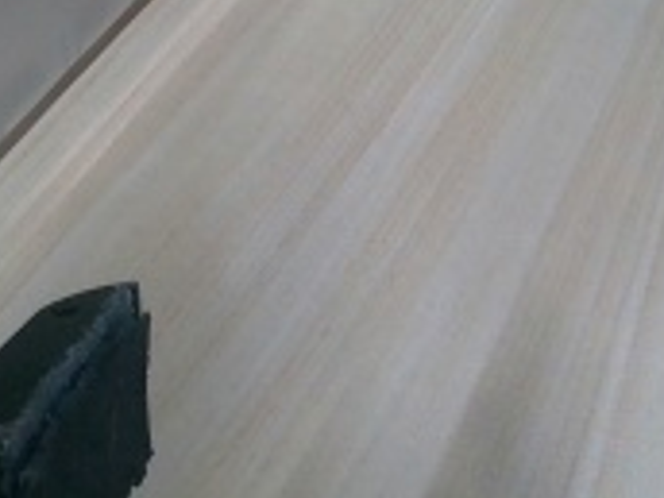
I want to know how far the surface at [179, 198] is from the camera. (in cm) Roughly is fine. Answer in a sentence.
The depth of the surface at [179, 198] is 17cm.
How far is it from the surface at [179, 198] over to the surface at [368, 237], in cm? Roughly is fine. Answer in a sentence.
In the real scene, the surface at [179, 198] and the surface at [368, 237] are separated by 4cm, point to point.
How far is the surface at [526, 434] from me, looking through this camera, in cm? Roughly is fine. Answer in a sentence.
Measured from the camera, the surface at [526, 434] is 15cm away.
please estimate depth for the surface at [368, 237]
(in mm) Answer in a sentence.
The range from the camera to the surface at [368, 237] is 167mm.
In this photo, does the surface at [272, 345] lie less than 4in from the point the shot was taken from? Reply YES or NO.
NO.
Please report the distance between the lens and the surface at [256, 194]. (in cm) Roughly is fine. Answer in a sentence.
Along the camera's viewing axis, the surface at [256, 194] is 17cm out.
